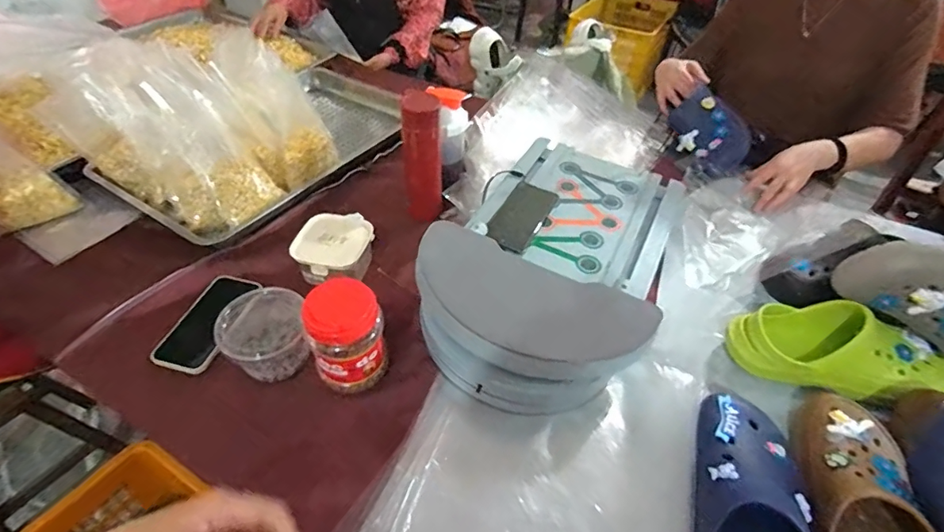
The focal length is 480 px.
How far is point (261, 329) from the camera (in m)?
0.61
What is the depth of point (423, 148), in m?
0.81
